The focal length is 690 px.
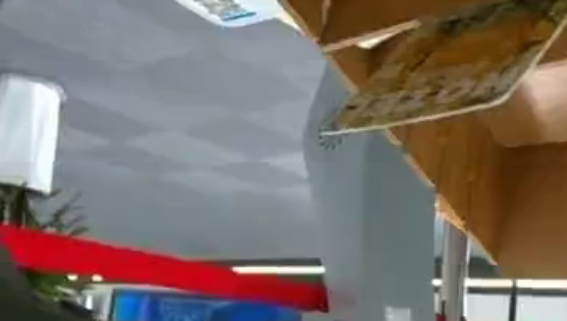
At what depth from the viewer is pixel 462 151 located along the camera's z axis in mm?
290

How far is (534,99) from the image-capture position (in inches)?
11.00

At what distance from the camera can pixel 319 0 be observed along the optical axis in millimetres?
233

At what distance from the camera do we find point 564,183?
0.285 meters
